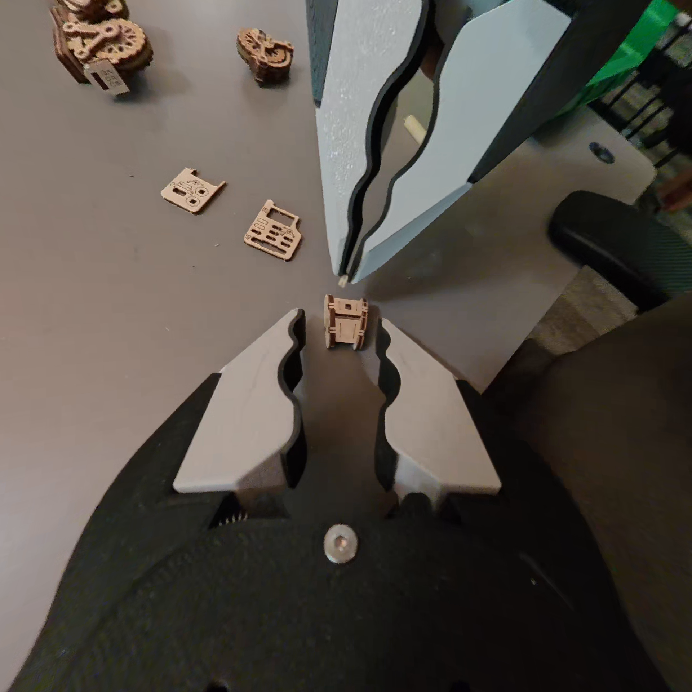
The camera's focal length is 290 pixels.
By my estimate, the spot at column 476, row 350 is 7 inches from the camera.
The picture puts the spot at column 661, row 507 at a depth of 5 inches.
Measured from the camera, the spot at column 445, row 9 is 4 inches away.
